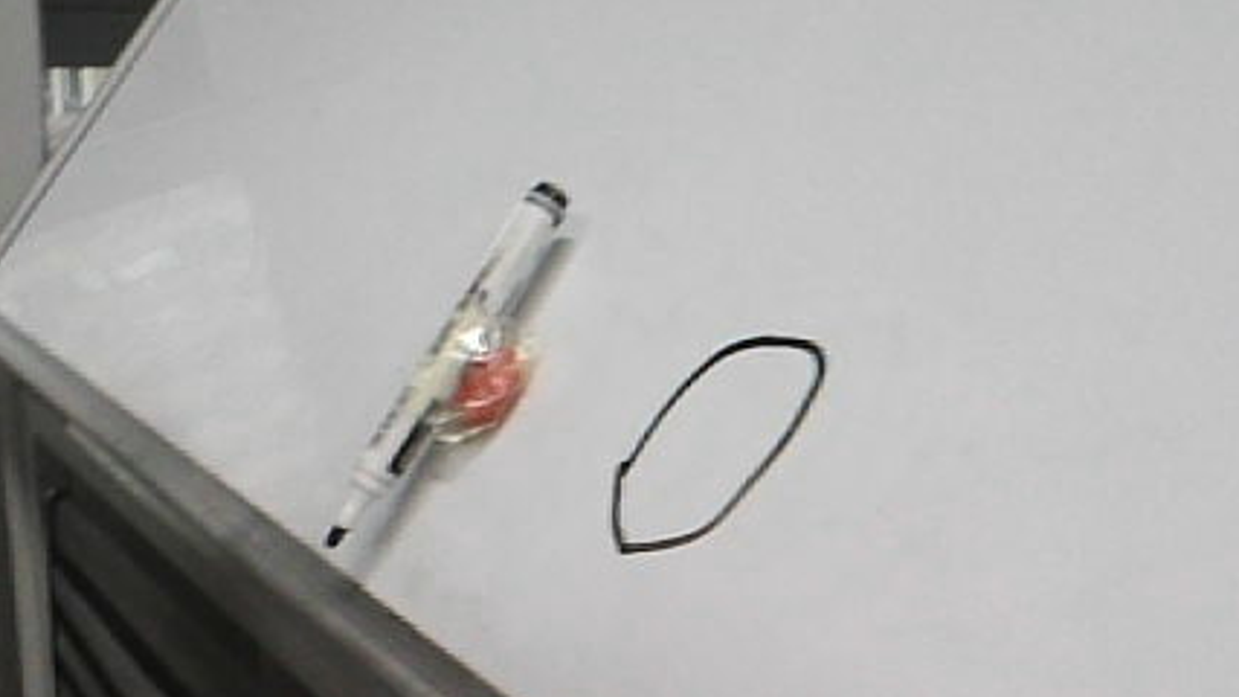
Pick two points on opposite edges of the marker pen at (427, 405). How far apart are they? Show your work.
True size ≈ 12.9 cm
Endpoints: (353, 526), (560, 191)
Size in the image = √((560 − 353)² + (526 − 191)²) = 394 px
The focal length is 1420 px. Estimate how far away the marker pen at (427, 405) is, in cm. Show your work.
Distance from the camera = focal length × true size / size in the image = 1420 × 12.9 / 394 = 46.5 cm
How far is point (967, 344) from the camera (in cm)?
35.6
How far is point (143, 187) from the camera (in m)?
0.724
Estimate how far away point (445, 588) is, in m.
0.444
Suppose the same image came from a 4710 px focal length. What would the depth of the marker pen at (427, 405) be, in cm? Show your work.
Distance from the camera = focal length × true size / size in the image = 4710 × 12.9 / 394 = 154.2 cm
